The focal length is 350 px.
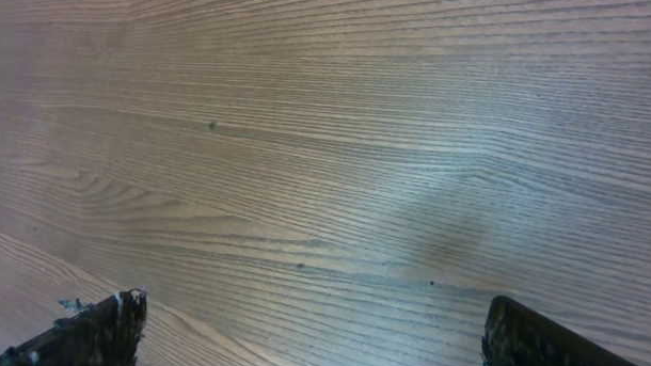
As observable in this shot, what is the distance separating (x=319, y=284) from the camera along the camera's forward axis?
32.0 centimetres

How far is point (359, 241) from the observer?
0.31 metres

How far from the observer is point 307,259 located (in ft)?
1.07

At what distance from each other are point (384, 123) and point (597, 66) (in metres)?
0.16

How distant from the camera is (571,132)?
25.6 cm

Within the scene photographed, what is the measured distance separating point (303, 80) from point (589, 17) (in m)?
0.23

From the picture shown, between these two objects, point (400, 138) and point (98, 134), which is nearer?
point (400, 138)

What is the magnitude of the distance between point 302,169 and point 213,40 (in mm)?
190

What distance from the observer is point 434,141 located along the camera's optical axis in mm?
292

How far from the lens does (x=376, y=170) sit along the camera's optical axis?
0.31 m

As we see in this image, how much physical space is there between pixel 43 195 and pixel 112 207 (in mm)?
149

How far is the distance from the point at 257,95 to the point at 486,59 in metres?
0.22

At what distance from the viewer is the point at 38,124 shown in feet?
1.65

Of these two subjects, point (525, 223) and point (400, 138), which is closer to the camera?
point (525, 223)

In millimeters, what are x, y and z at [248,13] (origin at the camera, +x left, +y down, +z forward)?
(84, -185, 375)

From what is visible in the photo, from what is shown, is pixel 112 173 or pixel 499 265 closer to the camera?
pixel 499 265

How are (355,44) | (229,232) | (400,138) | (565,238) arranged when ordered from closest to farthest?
(565,238), (400,138), (355,44), (229,232)

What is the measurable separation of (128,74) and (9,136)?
269mm

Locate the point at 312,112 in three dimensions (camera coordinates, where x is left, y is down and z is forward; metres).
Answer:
(0.013, -0.068, 0.337)

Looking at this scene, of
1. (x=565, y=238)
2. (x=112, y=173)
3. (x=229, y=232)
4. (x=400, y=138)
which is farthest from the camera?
(x=112, y=173)

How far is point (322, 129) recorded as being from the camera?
13.06 inches

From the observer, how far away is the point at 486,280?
10.61 inches

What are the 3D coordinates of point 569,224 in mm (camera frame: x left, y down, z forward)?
(-177, 30, 252)
